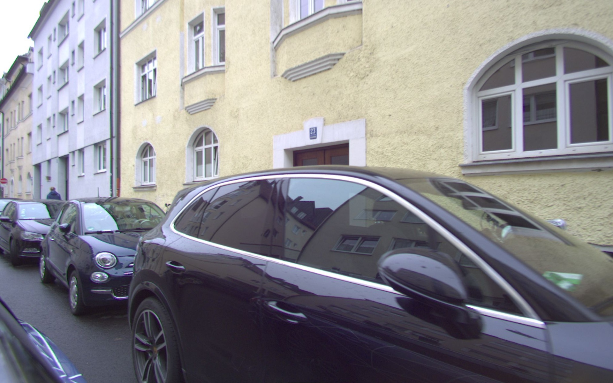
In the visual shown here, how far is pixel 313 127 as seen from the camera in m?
6.66

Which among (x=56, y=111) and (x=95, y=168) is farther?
(x=56, y=111)

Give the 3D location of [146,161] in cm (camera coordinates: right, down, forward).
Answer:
(-611, -112, 1249)

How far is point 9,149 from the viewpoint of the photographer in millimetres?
33306

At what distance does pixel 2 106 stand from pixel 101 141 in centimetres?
3014

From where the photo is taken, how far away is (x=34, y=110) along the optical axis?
24.9 metres

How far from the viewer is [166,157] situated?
10890 millimetres

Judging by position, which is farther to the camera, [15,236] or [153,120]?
[153,120]

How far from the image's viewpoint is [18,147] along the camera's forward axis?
29207 millimetres

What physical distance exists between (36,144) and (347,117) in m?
27.6

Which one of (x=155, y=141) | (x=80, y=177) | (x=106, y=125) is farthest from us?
(x=80, y=177)

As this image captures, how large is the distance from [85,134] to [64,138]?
4.33 metres

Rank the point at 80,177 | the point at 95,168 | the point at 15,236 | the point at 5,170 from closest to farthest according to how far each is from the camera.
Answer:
the point at 15,236, the point at 95,168, the point at 80,177, the point at 5,170

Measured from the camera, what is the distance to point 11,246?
7407 mm

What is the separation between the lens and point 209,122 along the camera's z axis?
30.3ft

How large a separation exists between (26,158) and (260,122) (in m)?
29.6

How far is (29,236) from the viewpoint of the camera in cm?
706

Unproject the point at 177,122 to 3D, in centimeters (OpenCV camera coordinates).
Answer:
(-406, -216, 1042)

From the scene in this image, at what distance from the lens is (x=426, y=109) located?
517 cm

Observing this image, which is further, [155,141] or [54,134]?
[54,134]

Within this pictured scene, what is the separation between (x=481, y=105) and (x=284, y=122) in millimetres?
3949

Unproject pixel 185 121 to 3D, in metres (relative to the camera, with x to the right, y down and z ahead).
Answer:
(-3.72, -2.12, 10.13)

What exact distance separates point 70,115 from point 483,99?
21106mm
